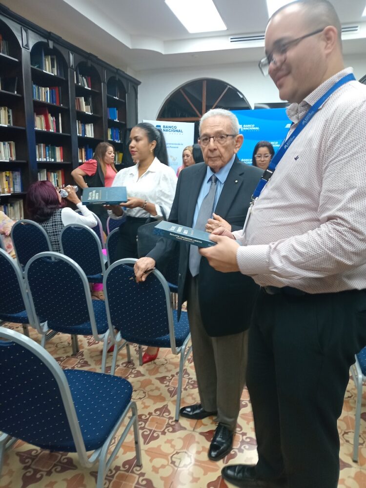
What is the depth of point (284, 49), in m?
0.766
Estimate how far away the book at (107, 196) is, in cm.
184.7
